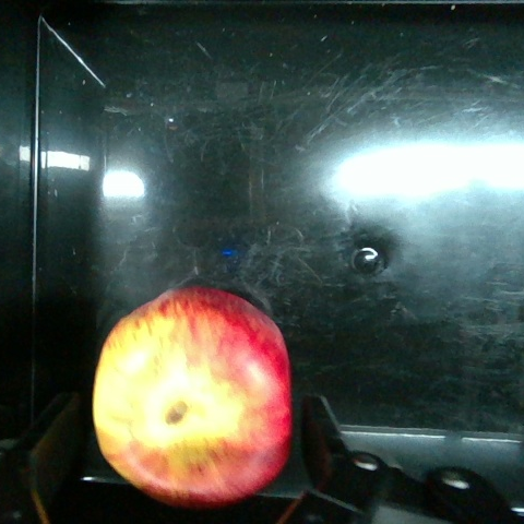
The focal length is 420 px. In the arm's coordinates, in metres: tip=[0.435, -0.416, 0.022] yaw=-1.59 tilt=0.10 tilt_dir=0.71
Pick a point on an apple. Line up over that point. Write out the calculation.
Apple: at (192, 394)
Going straight down, the gripper lands at: (190, 426)
Error right in the picture ≈ 0.006 m
Error up in the picture ≈ 0.026 m
Picture right, in the arm's axes = (cos(yaw), sin(yaw)) = (cos(-1.59), sin(-1.59)) = (-0.019, -1.000)
Picture up, in the arm's axes = (-sin(yaw), cos(yaw)) = (1.000, -0.019)
Move = error right * picture right + error up * picture up = 0.006 * (-0.019, -1.000) + 0.026 * (1.000, -0.019) = (0.026, -0.006) m
Target = tip + move = (0.435, -0.416) + (0.026, -0.006) = (0.461, -0.422) m
Length of the move = sqrt(0.026^2 + (-0.006)^2) = 0.027 m
Already lined up (within 0.02 m)? 0.027 >= 0.02, so no
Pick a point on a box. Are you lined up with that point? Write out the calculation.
Box: at (411, 273)
Going straight down, the gripper lands at: (190, 426)
Error right in the picture ≈ 0.093 m
Error up in the picture ≈ 0.058 m
Picture right, in the arm's axes = (cos(yaw), sin(yaw)) = (cos(-1.59), sin(-1.59)) = (-0.019, -1.000)
Picture up, in the arm's axes = (-sin(yaw), cos(yaw)) = (1.000, -0.019)
Move = error right * picture right + error up * picture up = 0.093 * (-0.019, -1.000) + 0.058 * (1.000, -0.019) = (0.056, -0.094) m
Target = tip + move = (0.435, -0.416) + (0.056, -0.094) = (0.491, -0.510) m
Length of the move = sqrt(0.056^2 + (-0.094)^2) = 0.109 m
Lined up (within 0.02 m)? 0.109 >= 0.02, so no
